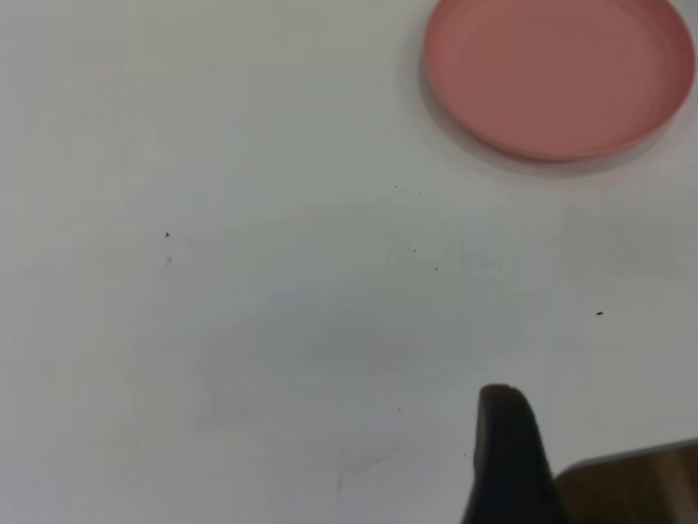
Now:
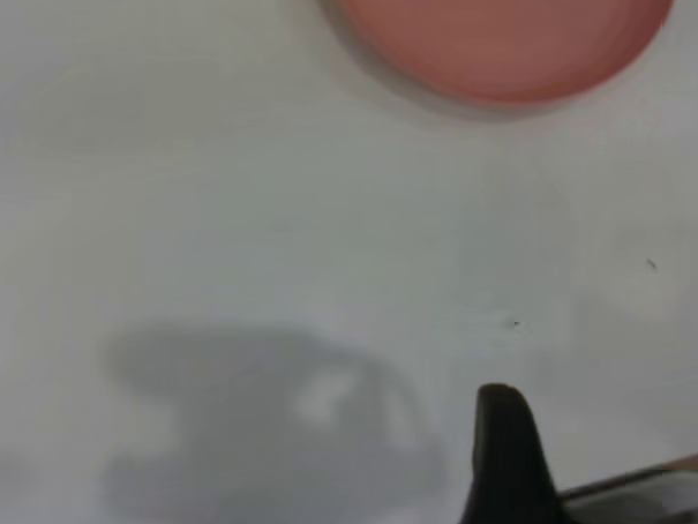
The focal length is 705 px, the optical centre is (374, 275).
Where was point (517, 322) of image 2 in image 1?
[607, 311]
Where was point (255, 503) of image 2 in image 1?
[401, 440]
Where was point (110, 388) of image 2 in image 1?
[297, 354]
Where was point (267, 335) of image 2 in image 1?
[408, 320]
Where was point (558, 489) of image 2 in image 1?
[661, 443]
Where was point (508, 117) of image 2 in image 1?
[583, 172]
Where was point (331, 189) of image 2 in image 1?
[452, 224]
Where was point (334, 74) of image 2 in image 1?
[451, 154]
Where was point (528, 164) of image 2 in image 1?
[604, 201]
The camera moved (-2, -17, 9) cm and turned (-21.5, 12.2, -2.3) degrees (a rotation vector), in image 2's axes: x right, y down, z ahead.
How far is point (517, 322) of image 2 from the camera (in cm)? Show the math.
Match in image 1: (607, 311)
Lens distortion: small
Without the rotation = (607, 311) rotated by (21.5, -12.2, 2.3) degrees = (459, 48)
Shift in y = 48 - 322 = -274 px
Pixels from centre = 48 - 275 = -227 px
Depth = (focal length * move down - pixels from centre * move ahead) / shift = (705 * (-17) - (-227) * 9) / (-274) = (-11985 - (-2043)) / (-274) = -9942 / (-274) = 36.3 cm
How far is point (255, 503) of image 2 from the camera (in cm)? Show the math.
Match in image 1: (401, 440)
Lens distortion: small
Without the rotation = (401, 440) rotated by (21.5, -12.2, 2.3) degrees = (247, 169)
Shift in y = 169 - 503 = -334 px
Pixels from centre = 169 - 275 = -106 px
Depth = (focal length * move down - pixels from centre * move ahead) / shift = (705 * (-17) - (-106) * 9) / (-334) = (-11985 - (-954)) / (-334) = -11031 / (-334) = 33.0 cm
